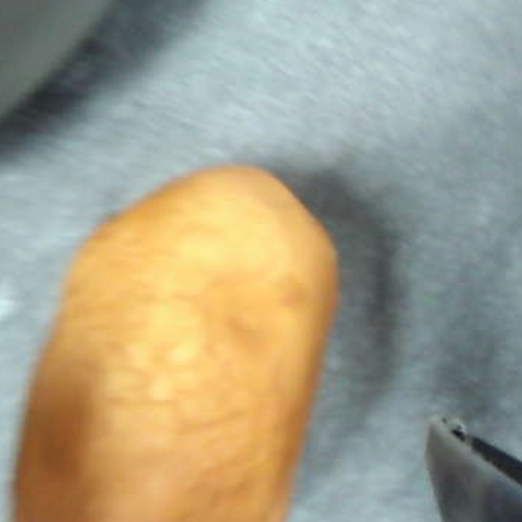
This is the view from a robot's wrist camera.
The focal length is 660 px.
Determine the vertical component, in the gripper camera image, of the potato's offset from the gripper's pointing line. No need to be exact.
=> Up by 0.02m.
